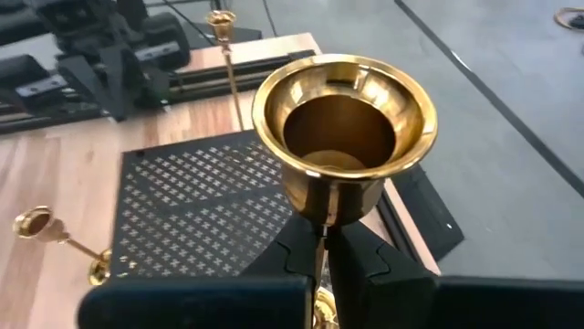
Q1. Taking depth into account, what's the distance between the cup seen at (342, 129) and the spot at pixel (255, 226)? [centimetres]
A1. 20.7cm

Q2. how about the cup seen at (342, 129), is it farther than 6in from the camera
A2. no

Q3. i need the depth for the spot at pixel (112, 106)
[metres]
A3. 0.282m

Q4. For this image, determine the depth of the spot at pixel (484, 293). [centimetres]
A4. 3.5cm

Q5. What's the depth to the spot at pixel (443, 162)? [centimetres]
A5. 154.6cm

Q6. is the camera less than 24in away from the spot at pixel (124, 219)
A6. yes

